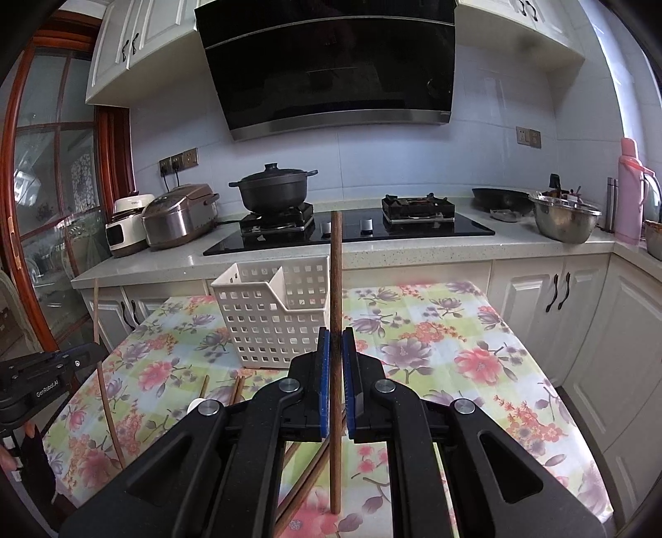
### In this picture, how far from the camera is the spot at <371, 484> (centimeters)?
18.6

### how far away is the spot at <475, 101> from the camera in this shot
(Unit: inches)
33.2

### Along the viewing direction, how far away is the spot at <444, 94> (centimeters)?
74.0

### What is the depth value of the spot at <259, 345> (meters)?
0.342

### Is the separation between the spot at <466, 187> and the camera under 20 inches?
No.

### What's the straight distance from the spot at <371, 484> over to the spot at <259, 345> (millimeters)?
236

